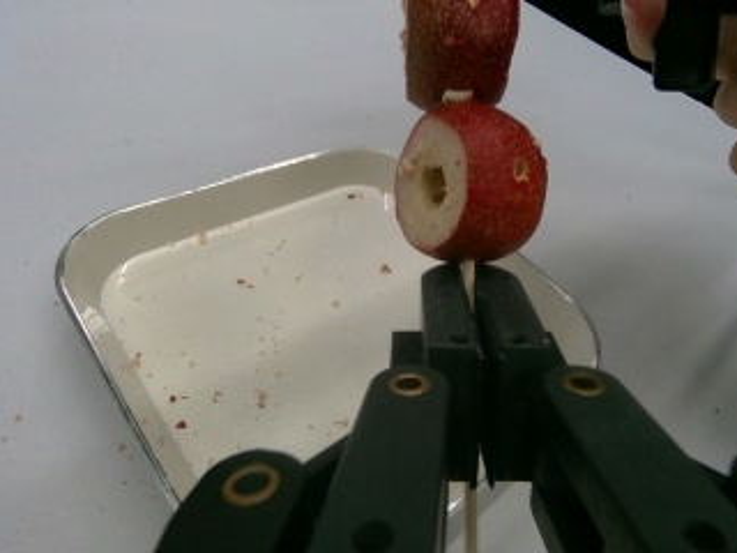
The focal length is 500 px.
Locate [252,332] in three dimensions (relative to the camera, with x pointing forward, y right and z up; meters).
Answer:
(0.179, -0.040, -0.020)

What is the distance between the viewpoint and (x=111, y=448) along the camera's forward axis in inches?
5.85

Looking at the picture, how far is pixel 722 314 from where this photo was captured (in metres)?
0.227

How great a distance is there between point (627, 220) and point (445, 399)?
0.249 m

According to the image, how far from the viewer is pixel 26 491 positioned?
138 mm

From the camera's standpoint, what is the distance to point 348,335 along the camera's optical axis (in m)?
0.184

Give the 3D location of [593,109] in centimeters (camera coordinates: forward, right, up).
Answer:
(36.2, 17.0, 12.6)

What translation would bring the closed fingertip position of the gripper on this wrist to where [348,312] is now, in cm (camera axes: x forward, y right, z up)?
(8.0, -2.7, -0.7)

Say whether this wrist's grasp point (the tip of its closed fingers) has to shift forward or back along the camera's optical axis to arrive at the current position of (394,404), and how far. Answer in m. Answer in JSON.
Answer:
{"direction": "back", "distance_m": 0.045}

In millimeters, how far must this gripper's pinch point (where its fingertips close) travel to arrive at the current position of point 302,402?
74

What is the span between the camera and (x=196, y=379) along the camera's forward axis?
0.164 metres

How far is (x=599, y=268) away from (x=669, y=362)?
0.056 metres

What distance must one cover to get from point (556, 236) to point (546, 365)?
19.1cm

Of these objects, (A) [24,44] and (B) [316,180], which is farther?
(A) [24,44]

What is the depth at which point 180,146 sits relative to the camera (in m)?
0.249

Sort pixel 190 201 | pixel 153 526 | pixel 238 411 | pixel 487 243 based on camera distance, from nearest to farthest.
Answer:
pixel 487 243 → pixel 153 526 → pixel 238 411 → pixel 190 201

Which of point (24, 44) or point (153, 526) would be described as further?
point (24, 44)

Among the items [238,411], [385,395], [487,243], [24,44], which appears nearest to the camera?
[385,395]

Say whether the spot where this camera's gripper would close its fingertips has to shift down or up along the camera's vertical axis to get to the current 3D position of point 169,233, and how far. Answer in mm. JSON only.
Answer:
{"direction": "up", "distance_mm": 23}

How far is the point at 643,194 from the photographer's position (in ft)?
0.957

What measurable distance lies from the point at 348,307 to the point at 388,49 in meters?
0.254

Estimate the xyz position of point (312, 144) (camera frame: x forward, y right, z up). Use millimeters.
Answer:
(269, -29, 71)

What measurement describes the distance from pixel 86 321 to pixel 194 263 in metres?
0.045

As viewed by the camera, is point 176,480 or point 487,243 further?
point 176,480

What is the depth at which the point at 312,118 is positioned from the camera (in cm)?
28.7

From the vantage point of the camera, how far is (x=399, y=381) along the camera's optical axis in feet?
0.234

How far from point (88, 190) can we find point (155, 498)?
0.453ft
